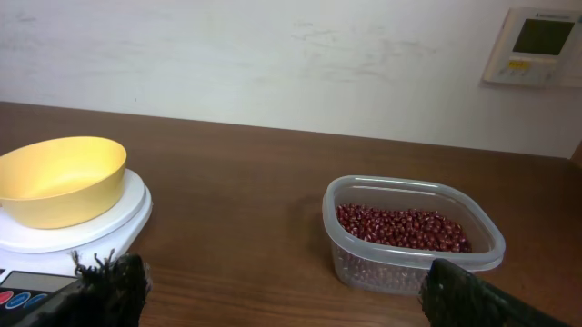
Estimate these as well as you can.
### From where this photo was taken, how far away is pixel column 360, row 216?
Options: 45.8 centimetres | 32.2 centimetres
32.2 centimetres

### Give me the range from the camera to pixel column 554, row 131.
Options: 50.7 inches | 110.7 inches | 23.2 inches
23.2 inches

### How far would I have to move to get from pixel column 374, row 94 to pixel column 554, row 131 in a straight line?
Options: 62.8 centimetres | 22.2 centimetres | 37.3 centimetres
37.3 centimetres

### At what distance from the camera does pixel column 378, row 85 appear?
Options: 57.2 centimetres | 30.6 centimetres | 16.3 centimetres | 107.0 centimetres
57.2 centimetres

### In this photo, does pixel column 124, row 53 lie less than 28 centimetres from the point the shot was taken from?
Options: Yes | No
No

